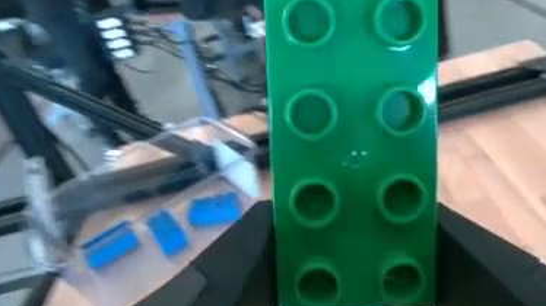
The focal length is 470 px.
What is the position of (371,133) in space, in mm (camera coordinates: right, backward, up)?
(18, -85, 4)

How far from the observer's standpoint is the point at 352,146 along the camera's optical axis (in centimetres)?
8.5

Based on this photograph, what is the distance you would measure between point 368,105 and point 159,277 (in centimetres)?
50.6

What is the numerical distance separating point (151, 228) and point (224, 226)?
3.44 inches

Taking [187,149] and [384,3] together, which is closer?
[384,3]

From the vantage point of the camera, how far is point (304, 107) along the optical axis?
0.08 metres

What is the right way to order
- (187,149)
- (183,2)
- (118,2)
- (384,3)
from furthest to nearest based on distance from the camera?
(118,2)
(187,149)
(183,2)
(384,3)

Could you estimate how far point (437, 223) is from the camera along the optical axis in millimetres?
88

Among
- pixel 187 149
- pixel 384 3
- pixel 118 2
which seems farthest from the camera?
pixel 118 2

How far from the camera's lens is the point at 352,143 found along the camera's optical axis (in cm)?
8.5

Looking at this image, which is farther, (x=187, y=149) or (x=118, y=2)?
(x=118, y=2)

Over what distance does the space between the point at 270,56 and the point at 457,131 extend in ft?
1.96

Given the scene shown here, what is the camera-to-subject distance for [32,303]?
570 mm

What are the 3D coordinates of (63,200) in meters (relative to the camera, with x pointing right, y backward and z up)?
(-0.276, -0.650, -0.062)

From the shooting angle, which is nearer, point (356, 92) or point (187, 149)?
point (356, 92)

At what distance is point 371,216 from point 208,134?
565mm

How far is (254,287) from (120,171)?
2.141ft

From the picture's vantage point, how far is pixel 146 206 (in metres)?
0.69

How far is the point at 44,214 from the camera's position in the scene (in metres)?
0.60

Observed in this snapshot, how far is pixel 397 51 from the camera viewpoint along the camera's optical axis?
8.2cm

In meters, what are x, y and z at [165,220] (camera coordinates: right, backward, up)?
(-0.129, -0.590, -0.082)

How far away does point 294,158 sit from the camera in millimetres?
86

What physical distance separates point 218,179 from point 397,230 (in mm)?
579
